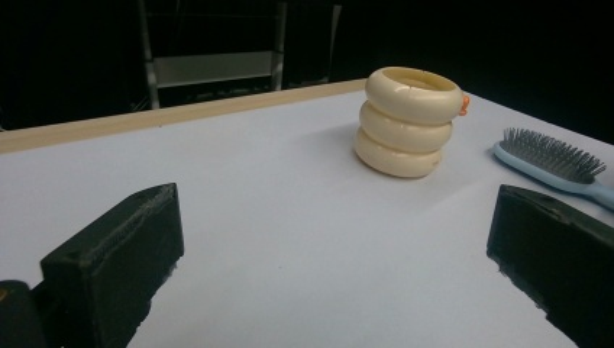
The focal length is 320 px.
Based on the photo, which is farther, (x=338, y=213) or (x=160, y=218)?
(x=338, y=213)

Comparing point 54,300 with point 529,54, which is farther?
point 529,54

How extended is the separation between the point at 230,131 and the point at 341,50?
4.740 ft

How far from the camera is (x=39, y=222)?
9.31 inches

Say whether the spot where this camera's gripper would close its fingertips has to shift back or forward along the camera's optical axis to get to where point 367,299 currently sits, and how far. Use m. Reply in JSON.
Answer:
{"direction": "forward", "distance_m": 0.104}

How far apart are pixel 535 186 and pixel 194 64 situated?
1616 mm

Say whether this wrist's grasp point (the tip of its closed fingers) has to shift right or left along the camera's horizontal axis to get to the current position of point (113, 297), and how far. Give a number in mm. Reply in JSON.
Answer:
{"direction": "left", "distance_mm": 46}

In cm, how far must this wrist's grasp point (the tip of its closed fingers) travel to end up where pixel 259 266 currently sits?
13.8

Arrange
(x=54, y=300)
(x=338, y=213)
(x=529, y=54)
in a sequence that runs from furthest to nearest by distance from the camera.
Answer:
(x=529, y=54)
(x=338, y=213)
(x=54, y=300)

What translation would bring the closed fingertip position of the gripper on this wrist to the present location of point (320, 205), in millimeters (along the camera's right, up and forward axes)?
(3, -21, 181)

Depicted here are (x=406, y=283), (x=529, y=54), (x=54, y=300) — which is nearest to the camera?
(x=54, y=300)

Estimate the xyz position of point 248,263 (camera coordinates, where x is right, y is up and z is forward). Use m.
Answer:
(-0.043, -0.065, 0.231)

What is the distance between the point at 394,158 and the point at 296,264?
16.3cm

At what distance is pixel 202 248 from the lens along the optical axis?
0.774 feet

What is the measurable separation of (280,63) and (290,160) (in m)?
1.644

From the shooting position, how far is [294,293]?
0.214 meters

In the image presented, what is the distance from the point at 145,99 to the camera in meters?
1.560

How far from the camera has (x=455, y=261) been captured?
0.257 metres

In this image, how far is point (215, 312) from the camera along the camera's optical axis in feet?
0.644

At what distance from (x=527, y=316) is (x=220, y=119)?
1.223ft

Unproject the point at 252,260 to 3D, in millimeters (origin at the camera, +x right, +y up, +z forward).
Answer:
(-40, -64, 233)

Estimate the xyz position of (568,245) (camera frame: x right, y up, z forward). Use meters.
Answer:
(0.056, -0.015, 0.067)

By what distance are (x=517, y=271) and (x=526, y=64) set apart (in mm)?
1103

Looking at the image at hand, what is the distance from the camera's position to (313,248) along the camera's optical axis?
9.83 inches

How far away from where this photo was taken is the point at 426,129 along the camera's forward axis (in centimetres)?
31.3

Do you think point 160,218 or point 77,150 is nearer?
point 160,218

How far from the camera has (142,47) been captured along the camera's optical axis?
4.570ft
